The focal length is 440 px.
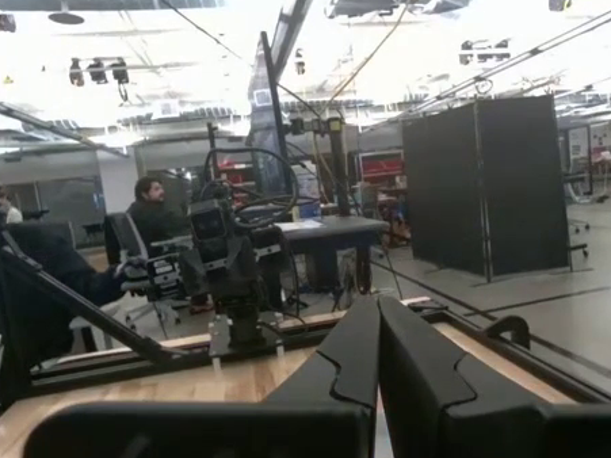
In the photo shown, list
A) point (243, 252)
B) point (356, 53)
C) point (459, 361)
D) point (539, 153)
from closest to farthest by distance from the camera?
point (459, 361), point (243, 252), point (539, 153), point (356, 53)

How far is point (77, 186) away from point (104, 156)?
18.36 inches

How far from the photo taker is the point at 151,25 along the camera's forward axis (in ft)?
15.879

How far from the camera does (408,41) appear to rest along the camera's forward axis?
4.959m

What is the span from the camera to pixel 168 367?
2.448ft

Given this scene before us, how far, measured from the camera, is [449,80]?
16.738 ft

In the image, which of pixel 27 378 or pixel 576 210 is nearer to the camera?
pixel 27 378

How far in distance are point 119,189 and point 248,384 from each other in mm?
5238

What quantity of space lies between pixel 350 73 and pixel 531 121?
2005 mm

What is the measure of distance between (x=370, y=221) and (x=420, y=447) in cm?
142.5

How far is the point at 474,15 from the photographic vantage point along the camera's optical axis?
495.9 centimetres

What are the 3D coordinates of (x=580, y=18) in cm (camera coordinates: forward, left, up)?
(497.7, -322.6, 247.3)

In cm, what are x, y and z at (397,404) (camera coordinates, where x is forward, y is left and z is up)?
(8.1, -1.7, -3.3)

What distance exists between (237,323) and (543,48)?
5611 mm

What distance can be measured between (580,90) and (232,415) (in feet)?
20.890

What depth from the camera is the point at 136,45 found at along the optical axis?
5.101 metres

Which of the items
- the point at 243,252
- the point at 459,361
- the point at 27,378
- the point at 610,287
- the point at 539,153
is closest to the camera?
the point at 459,361

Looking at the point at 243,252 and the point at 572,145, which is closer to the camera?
the point at 243,252

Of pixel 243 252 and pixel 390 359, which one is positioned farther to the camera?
pixel 243 252

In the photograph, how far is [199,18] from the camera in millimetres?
4547

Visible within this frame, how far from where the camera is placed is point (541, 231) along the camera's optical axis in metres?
4.230

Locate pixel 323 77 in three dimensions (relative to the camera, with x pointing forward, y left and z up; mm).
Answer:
(4945, -205, 1683)

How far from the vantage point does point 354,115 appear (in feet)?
16.786
